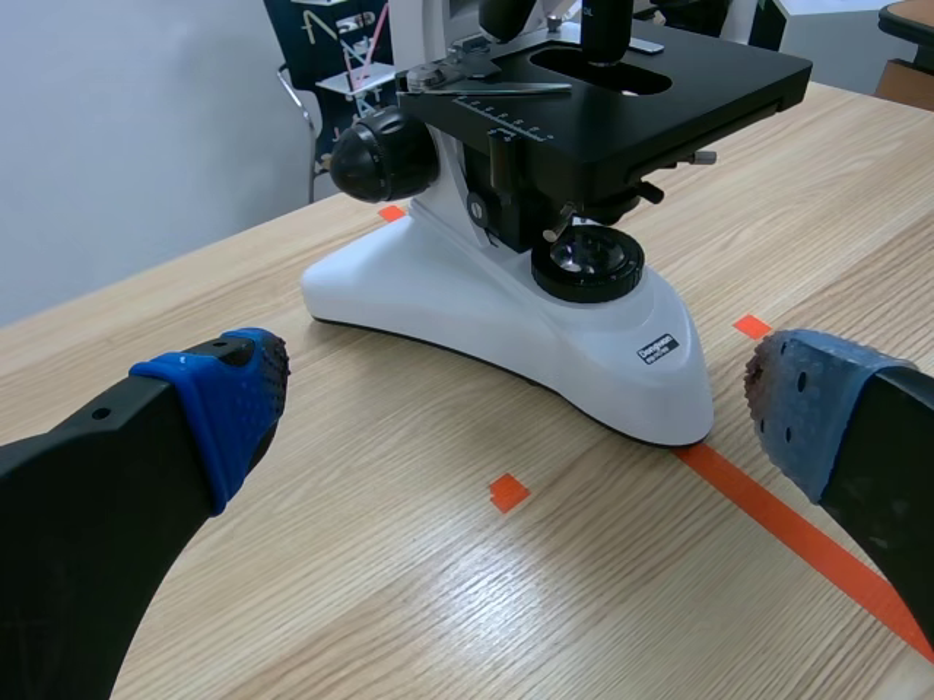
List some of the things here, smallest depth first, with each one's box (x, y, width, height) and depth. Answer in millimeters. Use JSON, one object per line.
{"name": "white microscope", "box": [302, 0, 508, 446], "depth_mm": 224}
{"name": "orange tape strip", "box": [673, 445, 261, 217], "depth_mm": 268}
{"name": "orange tape strip", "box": [489, 474, 41, 39], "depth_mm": 323}
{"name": "orange tape square", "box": [734, 315, 38, 25], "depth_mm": 400}

